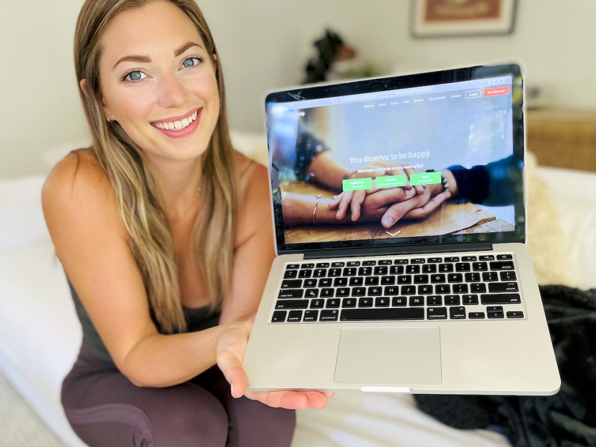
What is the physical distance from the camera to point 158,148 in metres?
0.79

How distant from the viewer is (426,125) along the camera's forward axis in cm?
76

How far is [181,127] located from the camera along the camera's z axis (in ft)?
2.55

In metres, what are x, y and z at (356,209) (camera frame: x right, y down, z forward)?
(0.09, -0.02, 0.79)

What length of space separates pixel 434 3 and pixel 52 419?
275 centimetres

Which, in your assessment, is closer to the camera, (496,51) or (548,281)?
(548,281)

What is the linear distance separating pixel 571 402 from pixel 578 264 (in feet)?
1.34

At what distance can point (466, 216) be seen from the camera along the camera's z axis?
77 centimetres

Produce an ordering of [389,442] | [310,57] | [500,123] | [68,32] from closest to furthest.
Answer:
1. [500,123]
2. [389,442]
3. [68,32]
4. [310,57]

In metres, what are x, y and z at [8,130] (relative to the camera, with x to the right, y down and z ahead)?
(-1.06, -0.34, 1.86)

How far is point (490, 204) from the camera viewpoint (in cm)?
77

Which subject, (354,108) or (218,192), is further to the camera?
(218,192)

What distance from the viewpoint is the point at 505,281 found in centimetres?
71

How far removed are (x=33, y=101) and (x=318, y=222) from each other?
1.53m

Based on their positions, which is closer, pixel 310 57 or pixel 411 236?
pixel 411 236

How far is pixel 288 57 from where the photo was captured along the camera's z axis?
3.01 meters

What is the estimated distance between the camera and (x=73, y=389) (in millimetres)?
927

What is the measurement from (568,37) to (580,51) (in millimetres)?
95

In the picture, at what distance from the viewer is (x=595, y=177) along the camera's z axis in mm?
1338

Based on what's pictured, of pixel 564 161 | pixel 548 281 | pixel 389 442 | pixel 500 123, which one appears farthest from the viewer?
pixel 564 161

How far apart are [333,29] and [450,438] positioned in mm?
2864

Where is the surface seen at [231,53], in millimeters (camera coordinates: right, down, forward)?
(-317, -807, 2435)

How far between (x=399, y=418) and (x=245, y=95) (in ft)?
6.64
